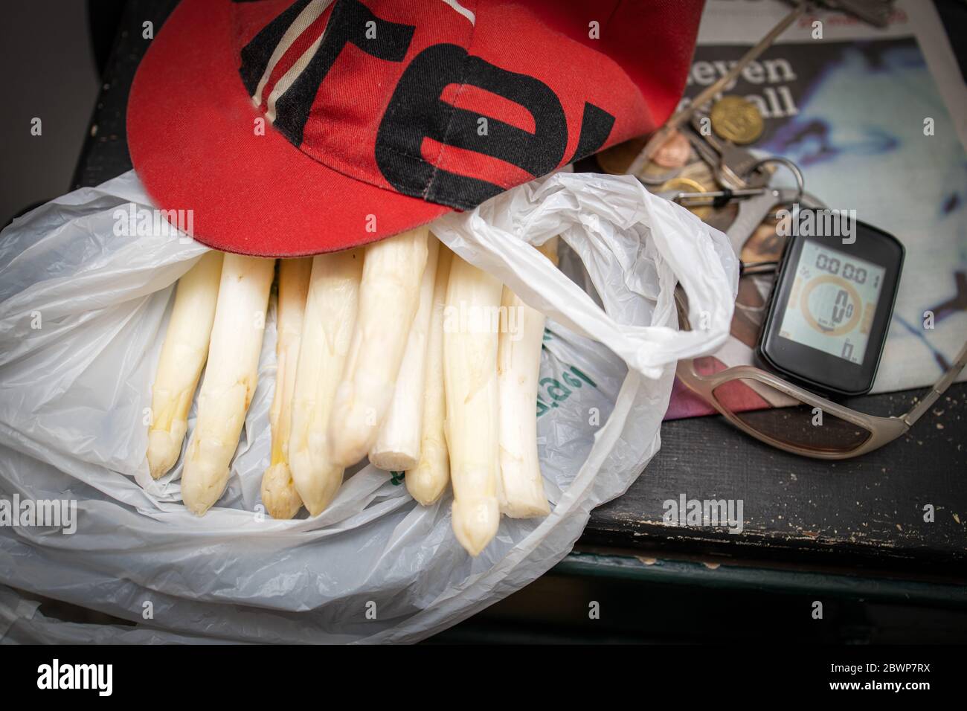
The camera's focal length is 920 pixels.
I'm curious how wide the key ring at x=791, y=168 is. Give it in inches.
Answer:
approx. 0.9 inches
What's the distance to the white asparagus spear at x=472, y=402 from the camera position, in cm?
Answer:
approx. 33.5 centimeters
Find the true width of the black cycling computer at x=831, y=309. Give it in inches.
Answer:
approx. 2.0 inches
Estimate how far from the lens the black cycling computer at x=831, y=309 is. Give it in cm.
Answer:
approx. 38.3 centimeters
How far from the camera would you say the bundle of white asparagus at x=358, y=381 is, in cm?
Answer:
approx. 31.5 centimeters
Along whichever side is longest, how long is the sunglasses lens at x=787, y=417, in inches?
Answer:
approx. 2.5 inches
